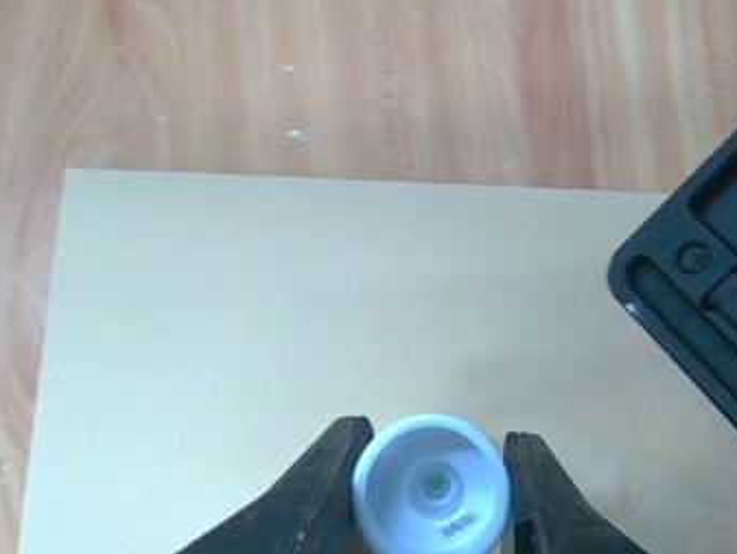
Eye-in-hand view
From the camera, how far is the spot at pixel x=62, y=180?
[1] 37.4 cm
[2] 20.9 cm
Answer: 2
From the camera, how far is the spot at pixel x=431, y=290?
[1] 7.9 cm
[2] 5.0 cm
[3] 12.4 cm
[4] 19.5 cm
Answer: 4
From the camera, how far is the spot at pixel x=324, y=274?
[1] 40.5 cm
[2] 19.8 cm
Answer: 2
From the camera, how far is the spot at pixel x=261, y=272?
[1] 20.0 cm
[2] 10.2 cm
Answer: 1
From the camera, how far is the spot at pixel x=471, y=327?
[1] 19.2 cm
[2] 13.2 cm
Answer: 1
